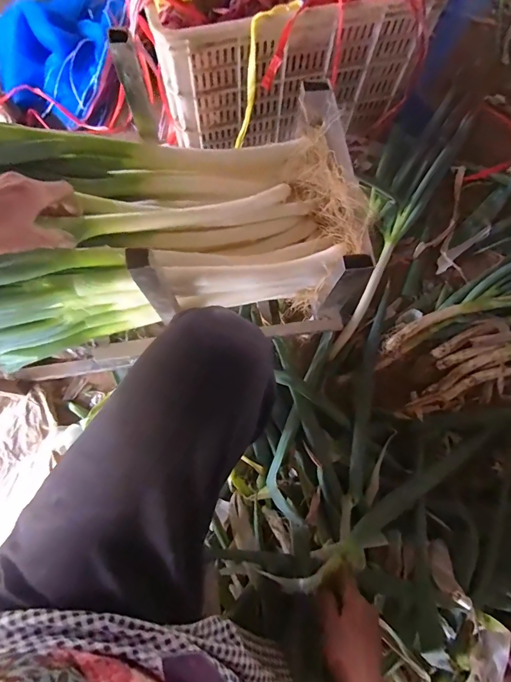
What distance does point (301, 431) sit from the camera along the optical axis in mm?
644

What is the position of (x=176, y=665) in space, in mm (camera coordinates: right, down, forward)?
(-65, 265, 308)

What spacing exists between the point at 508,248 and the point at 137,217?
2.726 feet

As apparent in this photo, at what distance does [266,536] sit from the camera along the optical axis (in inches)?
23.98

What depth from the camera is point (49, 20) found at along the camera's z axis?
2.710 feet

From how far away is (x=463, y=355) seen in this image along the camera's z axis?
78.3 centimetres

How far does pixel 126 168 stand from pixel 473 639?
868mm

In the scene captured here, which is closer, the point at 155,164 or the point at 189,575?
the point at 189,575

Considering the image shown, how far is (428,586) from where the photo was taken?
56.7cm

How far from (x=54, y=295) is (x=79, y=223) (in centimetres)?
9.0

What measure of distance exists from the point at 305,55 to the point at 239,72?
12.6 centimetres

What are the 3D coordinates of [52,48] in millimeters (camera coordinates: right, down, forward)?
(-448, -644, 831)

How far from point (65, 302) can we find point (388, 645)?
24.42 inches

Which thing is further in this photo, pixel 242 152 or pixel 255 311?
pixel 255 311

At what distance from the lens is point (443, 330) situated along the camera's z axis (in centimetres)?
80.7

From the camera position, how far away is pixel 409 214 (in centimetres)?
85.7

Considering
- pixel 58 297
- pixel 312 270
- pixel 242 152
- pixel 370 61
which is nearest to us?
pixel 58 297

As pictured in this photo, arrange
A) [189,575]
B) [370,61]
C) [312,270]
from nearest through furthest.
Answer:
[189,575]
[312,270]
[370,61]

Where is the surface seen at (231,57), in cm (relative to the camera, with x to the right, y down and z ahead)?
(-4.2, -49.6, 66.0)

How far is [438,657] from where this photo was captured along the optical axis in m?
0.508

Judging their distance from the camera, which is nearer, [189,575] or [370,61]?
[189,575]

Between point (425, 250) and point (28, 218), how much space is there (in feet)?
2.521

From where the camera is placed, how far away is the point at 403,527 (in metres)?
0.622
